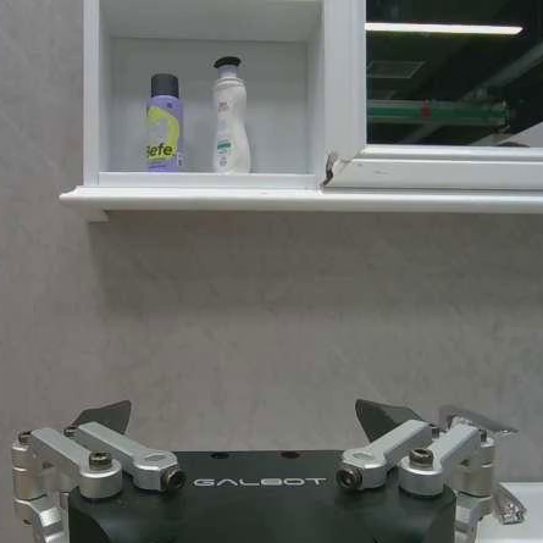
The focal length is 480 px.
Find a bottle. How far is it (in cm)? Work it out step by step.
Pixel: (232, 145)
Opposite edges: (232, 56), (232, 172)
Size in pixels = 172 − 56 = 116 px
Actual size ≈ 14.3 cm
Distance = focal length × actual size / size in pixels = 480 × 14.3 / 116 = 59.2 cm
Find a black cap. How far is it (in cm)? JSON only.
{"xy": [164, 82], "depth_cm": 55.7}
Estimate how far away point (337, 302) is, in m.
0.660
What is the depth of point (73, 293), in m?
0.646
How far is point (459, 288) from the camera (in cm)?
66.7
